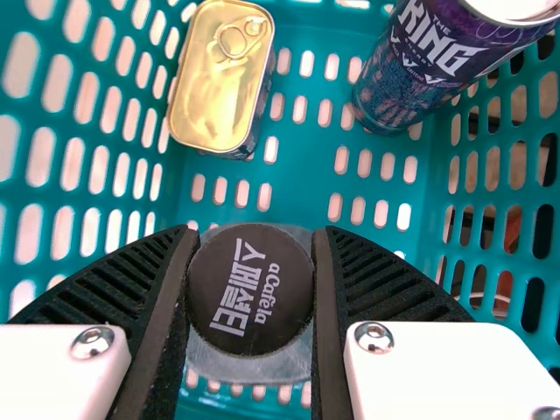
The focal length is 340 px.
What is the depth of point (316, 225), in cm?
26.6
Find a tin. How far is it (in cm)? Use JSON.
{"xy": [222, 87], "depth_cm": 22.2}
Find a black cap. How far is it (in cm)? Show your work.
Pixel: (249, 277)
Edges: (249, 224), (249, 355)
Size in the image = 355 - 224 = 131 px
Actual size: about 3.7 cm
Depth = focal length * actual size / size in the image = 340 * 3.7 / 131 = 9.6 cm
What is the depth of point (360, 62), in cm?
26.7
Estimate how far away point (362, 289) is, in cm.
9.1
